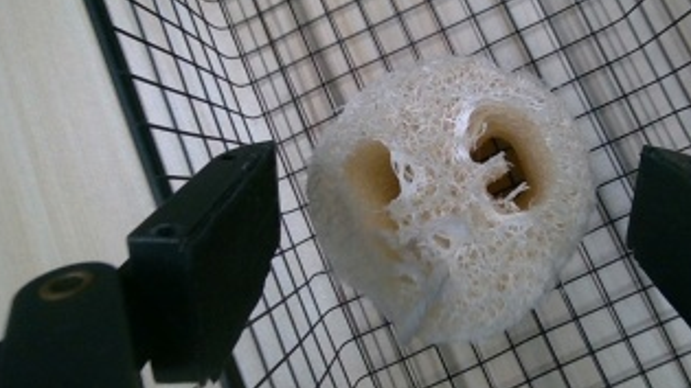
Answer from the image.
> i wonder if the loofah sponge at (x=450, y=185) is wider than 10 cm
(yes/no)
No
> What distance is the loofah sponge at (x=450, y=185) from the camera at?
About 9.9 cm
